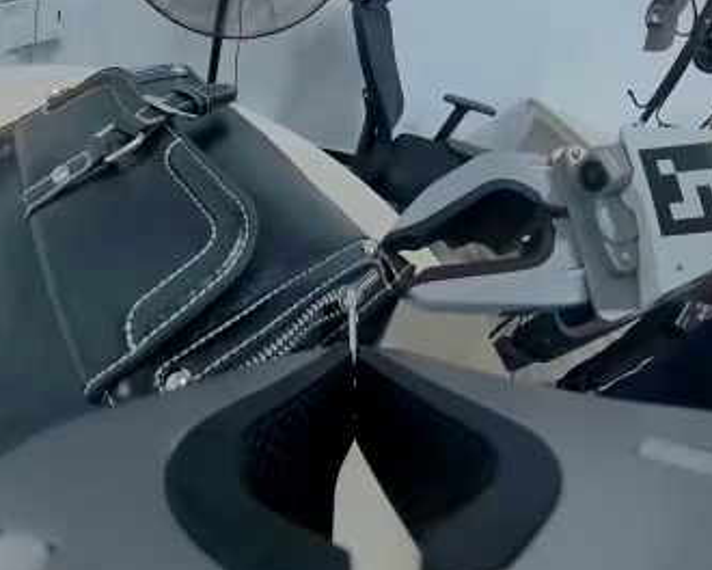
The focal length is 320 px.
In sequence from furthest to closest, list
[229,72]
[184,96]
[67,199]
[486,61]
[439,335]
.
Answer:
[486,61] > [229,72] > [439,335] > [184,96] > [67,199]

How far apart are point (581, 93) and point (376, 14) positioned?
5.297 ft

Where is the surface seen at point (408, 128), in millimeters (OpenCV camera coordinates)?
(302, -851, 1636)

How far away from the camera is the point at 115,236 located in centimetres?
10.8

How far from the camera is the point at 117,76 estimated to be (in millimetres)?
144

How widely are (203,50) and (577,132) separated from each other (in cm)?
191.3

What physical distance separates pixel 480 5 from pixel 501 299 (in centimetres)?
165.7

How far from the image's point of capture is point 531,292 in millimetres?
161

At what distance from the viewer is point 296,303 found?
131 millimetres

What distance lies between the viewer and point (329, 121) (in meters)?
1.518

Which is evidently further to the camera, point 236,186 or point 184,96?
point 184,96

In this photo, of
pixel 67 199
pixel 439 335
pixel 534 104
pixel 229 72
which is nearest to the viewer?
pixel 67 199

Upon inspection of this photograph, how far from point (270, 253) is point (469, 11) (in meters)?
1.666

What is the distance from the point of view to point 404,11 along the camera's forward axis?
1.084 metres

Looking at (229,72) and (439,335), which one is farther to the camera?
(229,72)

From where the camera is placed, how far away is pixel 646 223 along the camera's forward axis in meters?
0.132

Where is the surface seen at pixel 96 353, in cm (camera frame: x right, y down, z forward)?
(-8.3, 2.7, 9.2)

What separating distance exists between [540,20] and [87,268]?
199.3cm

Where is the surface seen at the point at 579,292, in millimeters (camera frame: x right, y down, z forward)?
(117, 9, 158)

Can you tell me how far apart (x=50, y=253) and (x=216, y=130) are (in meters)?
0.111

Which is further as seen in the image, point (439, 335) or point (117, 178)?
point (439, 335)

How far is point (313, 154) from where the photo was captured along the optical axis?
1.392 feet

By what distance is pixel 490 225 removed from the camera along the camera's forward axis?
7.80 inches
